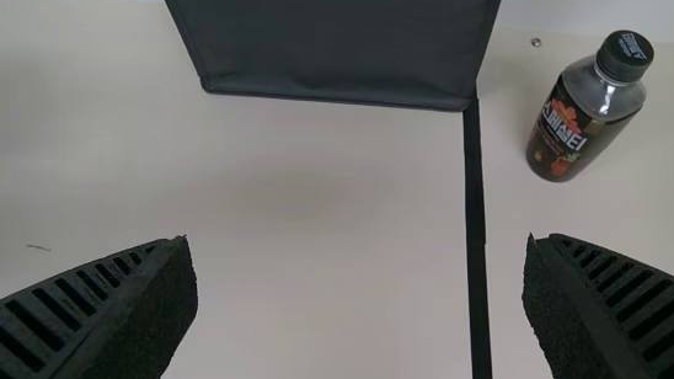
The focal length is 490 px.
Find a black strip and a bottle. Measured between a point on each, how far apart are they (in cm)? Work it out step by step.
Black strip: at (474, 175), depth ≈ 50.5 cm
Bottle: at (597, 95), depth ≈ 39.5 cm
Gap across the image ≈ 10.1 cm
Depth gap = 50.5 − 39.5 = 11.0 cm
Total distance = √(gap across the image² + depth gap²) = √(10.1² + 11.0²) = 14.9 cm
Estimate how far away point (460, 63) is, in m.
0.48
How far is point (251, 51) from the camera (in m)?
0.47
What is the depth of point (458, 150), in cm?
51.5
